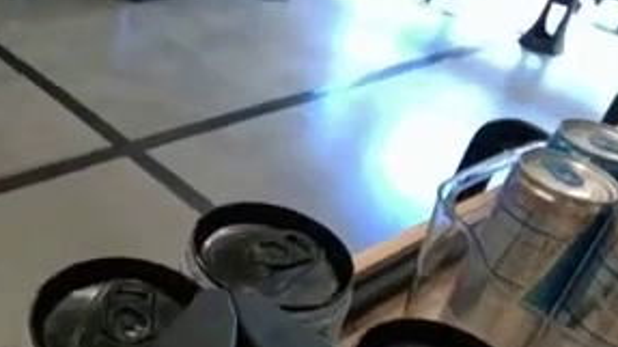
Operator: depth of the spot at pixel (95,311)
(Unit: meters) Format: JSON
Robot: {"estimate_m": 0.19}
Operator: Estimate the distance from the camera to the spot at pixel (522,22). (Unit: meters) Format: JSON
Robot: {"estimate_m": 4.36}
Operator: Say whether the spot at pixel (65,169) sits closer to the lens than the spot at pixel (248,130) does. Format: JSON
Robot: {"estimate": true}
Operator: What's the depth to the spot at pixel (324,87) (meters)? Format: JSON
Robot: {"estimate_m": 2.97}
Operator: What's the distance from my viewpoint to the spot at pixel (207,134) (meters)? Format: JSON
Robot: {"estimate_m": 2.39}
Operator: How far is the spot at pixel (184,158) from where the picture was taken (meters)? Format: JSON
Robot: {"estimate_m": 2.21}
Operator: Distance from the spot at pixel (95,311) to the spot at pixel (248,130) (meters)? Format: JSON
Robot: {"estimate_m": 2.30}
